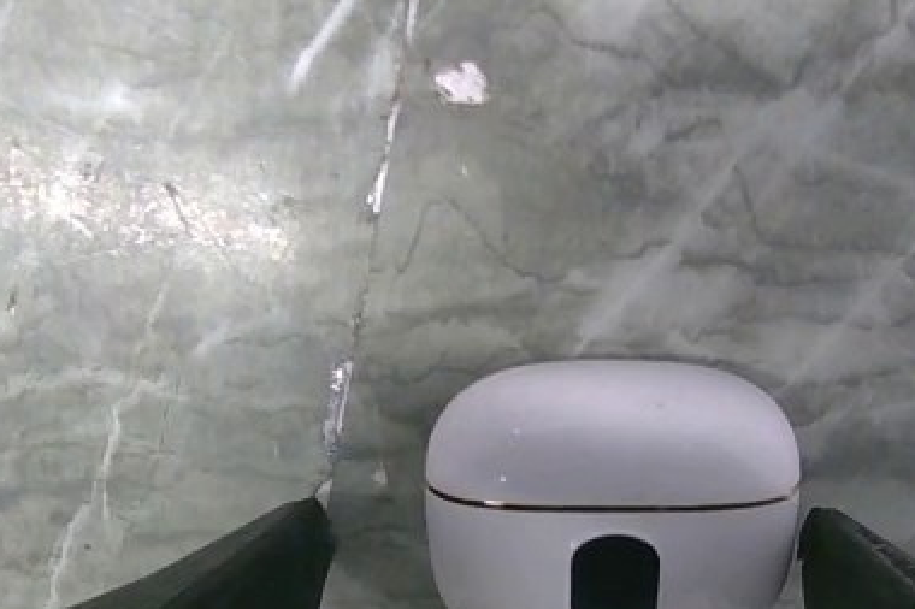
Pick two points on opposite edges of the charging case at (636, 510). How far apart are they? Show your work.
Physical size ≈ 5.1 cm
Edges: (427, 510), (798, 510)
Apparent size = 798 - 427 = 371 px
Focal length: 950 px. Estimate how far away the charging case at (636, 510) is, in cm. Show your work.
Distance from the camera = focal length * physical size / apparent size = 950 * 5.1 / 371 = 13.1 cm
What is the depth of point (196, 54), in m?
0.124
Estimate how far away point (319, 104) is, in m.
0.127
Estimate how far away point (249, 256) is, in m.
0.135
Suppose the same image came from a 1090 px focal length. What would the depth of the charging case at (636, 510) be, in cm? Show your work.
Distance from the camera = focal length * physical size / apparent size = 1090 * 5.1 / 371 = 15.0 cm
